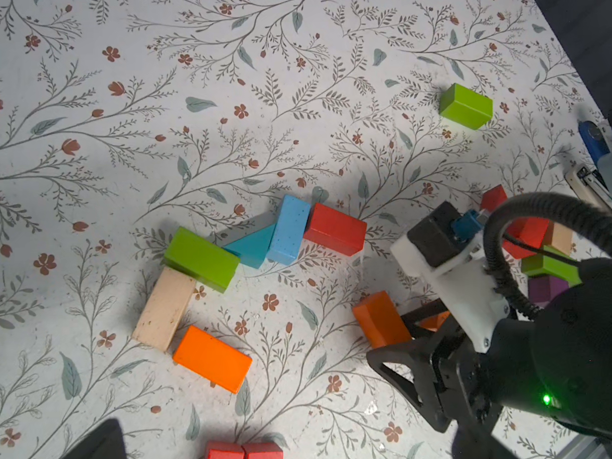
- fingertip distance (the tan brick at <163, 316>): 20.2 cm
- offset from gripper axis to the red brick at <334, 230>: 4.7 cm right; 5.3 cm down
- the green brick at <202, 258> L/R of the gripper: Left
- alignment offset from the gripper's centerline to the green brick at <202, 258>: 7.3 cm left; 5.5 cm down
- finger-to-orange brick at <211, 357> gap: 19.2 cm
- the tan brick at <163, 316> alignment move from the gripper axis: 9.9 cm left; 8.4 cm down
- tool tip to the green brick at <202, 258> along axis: 19.2 cm
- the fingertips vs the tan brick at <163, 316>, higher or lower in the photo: Lower
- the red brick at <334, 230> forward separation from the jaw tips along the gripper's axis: 24.2 cm
